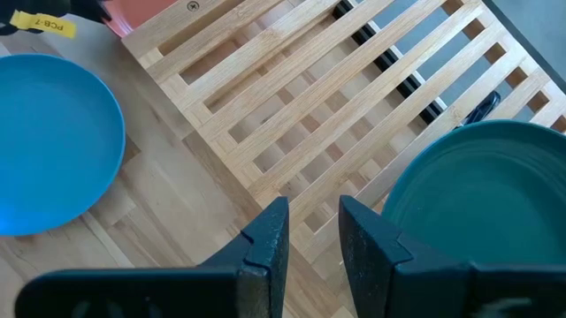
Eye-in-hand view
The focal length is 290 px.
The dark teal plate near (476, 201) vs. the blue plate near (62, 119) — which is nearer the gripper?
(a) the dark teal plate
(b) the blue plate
(a) the dark teal plate
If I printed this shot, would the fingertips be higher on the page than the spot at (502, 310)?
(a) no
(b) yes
(b) yes
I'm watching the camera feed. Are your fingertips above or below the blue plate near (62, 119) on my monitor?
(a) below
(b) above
(a) below
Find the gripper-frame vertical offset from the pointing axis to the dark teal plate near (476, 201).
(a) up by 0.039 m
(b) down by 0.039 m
(b) down by 0.039 m
